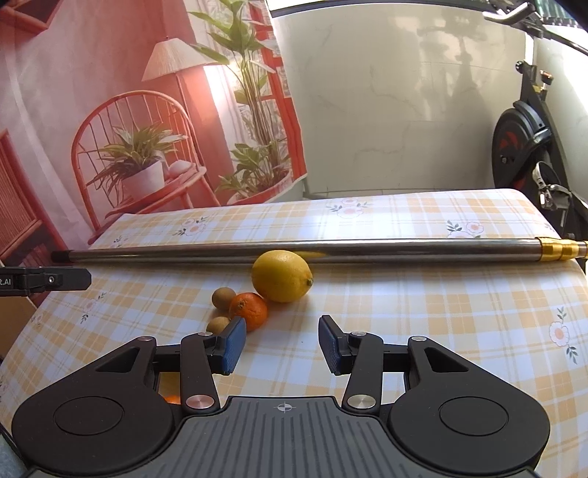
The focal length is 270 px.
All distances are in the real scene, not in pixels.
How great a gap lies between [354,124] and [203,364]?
134.7cm

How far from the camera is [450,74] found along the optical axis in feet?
2.900

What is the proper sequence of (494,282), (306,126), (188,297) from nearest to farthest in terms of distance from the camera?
(494,282) → (188,297) → (306,126)

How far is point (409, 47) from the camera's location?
0.866 meters

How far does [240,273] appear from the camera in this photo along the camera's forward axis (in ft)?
1.138

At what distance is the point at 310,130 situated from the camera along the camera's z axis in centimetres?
124.3

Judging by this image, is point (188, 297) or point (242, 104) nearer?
point (188, 297)

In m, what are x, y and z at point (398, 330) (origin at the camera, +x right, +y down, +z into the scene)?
(0.107, 0.068, 0.231)

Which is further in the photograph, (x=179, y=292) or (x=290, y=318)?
(x=179, y=292)

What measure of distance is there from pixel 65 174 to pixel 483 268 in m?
0.914

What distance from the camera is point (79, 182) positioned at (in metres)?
0.598

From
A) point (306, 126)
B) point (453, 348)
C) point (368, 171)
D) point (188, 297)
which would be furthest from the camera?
point (368, 171)

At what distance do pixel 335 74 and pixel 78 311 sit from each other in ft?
4.259

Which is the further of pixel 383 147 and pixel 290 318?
pixel 383 147

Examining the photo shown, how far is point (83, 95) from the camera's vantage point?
0.504 meters

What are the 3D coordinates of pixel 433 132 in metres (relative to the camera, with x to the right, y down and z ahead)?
(0.742, -0.611, 1.098)

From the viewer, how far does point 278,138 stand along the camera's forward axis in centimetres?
106.7

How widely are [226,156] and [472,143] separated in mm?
1188

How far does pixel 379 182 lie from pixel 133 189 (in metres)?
1.157

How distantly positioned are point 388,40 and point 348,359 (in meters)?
1.354

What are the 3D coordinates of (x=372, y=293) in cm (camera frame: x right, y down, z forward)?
(9.3, 3.7, 27.2)

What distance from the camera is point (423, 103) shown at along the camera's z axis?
1021 millimetres

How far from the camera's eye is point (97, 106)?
55.0 centimetres
